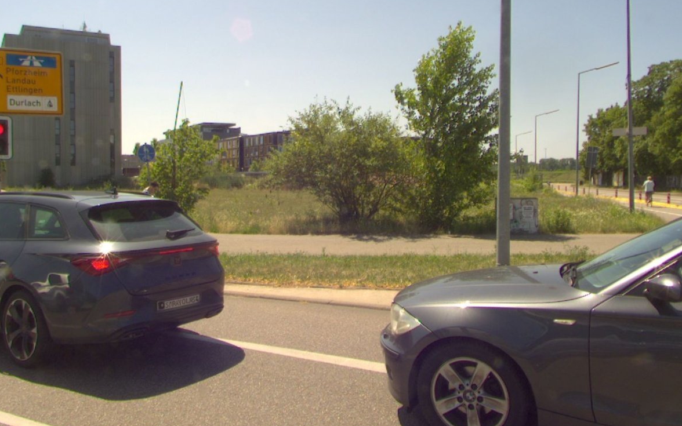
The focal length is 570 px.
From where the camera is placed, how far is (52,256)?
4.46 m

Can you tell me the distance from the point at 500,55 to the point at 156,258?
655cm

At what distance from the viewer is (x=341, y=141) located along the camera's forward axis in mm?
15795

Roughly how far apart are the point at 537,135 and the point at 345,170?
53340 millimetres

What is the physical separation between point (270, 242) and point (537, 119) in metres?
56.3

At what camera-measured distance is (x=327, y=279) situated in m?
8.63

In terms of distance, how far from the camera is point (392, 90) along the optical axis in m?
17.8

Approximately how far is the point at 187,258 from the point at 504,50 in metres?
6.30

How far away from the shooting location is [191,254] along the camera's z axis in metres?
4.98

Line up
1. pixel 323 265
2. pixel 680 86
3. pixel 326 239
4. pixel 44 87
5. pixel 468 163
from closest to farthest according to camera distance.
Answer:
pixel 323 265 → pixel 44 87 → pixel 326 239 → pixel 468 163 → pixel 680 86

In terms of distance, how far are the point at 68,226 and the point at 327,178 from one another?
40.4ft

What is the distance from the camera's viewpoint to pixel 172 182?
20712 millimetres

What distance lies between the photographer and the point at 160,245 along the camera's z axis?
4.61 m

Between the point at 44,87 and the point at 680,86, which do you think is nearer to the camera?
the point at 44,87

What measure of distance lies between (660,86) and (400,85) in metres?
66.4

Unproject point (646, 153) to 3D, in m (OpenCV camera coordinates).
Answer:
(35.20, -6.75, 69.78)

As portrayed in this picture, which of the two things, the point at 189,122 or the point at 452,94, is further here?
the point at 189,122

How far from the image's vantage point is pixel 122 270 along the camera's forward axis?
438cm

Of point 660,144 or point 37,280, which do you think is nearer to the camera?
point 37,280

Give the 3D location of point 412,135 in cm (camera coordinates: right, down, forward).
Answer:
(235, -250, 1929)

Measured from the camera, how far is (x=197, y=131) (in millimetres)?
20829

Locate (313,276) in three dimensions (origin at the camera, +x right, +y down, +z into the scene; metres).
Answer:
(-0.44, 0.94, 8.89)

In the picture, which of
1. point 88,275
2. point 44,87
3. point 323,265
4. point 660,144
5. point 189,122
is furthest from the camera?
point 660,144
